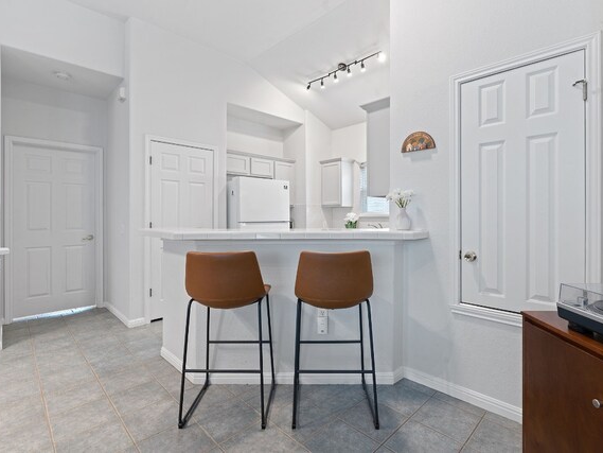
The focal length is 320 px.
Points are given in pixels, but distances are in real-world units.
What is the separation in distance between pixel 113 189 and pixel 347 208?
11.2ft

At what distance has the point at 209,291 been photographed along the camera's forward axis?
1.85 meters

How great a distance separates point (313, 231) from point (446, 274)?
3.08ft

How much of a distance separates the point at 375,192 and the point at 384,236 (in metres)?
0.77

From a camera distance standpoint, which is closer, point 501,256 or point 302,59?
point 501,256

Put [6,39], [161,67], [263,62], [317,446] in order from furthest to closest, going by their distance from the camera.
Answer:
[263,62], [161,67], [6,39], [317,446]

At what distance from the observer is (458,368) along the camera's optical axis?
2104mm

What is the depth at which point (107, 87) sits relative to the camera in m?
3.94

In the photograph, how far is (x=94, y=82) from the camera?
12.5ft

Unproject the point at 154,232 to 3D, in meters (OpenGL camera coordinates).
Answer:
(-1.07, -0.05, -2.39)

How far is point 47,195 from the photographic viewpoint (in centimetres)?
399

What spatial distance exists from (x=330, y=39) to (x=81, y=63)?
9.13ft

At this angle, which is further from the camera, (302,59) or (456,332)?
(302,59)

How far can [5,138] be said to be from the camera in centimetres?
366

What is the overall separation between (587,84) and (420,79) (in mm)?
954

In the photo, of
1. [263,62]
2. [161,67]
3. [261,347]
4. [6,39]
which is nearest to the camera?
[261,347]

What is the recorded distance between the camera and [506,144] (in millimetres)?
1880

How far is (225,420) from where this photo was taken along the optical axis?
6.18 ft

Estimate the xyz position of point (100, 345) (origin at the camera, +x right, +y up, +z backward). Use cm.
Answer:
(-186, -110, -307)

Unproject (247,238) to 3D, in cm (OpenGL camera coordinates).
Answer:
(-34, -8, -209)

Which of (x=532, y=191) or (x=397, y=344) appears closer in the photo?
(x=532, y=191)

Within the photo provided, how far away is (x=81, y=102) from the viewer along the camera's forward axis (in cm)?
412

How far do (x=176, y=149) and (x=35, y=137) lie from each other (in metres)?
1.58
